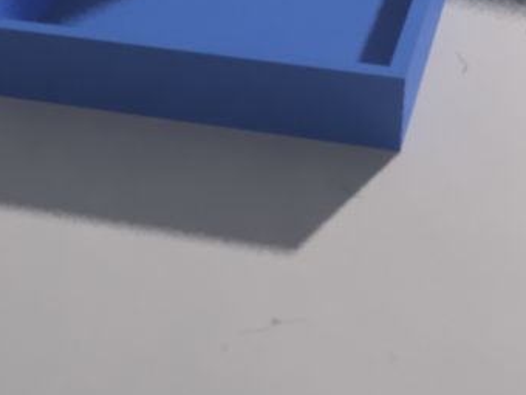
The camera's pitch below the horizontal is 37 degrees.
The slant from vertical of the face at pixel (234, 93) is 0 degrees.
